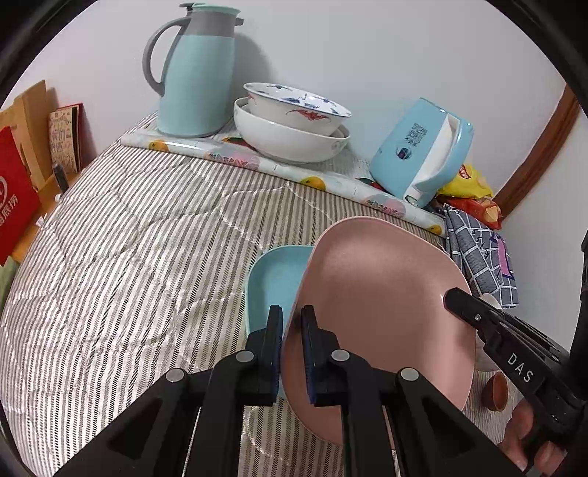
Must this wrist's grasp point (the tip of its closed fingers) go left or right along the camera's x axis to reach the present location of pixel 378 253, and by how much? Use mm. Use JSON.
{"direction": "right", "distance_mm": 64}

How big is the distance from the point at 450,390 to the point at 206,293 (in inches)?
8.87

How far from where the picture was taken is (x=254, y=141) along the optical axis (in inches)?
11.22

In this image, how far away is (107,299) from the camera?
15.9 centimetres

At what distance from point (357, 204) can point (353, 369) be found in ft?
1.01

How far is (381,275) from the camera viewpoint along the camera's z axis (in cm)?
15.5

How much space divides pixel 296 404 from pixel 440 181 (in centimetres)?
34.8

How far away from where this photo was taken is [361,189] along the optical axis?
1.066ft

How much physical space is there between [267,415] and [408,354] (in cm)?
12.3

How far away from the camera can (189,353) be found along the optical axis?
164 mm

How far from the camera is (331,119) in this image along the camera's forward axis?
0.878 ft

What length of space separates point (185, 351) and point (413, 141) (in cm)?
43.1

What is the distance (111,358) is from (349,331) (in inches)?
7.76

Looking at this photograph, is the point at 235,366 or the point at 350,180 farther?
the point at 350,180

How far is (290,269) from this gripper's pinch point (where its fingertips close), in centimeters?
9.1

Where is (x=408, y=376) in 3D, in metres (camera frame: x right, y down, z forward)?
(0.041, 0.043, 0.063)

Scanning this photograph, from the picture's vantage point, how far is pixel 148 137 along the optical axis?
0.27 m

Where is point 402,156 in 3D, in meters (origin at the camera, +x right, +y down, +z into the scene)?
(0.194, -0.171, 0.331)

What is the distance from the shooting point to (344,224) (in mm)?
141

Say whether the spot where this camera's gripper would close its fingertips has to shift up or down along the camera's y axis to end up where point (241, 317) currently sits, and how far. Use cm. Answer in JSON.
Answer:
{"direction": "down", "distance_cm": 2.2}

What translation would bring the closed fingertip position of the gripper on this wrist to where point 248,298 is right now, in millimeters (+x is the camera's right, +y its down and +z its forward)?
(-33, 0, 46)

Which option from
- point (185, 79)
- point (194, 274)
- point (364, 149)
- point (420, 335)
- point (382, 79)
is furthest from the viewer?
point (364, 149)

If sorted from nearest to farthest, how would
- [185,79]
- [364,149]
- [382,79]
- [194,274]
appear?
1. [194,274]
2. [185,79]
3. [382,79]
4. [364,149]

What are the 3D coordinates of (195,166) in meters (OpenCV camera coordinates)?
(-0.138, -0.128, 0.289)

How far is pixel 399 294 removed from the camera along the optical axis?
0.15 m

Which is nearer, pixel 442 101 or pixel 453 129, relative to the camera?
pixel 453 129

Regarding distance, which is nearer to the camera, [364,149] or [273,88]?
[273,88]
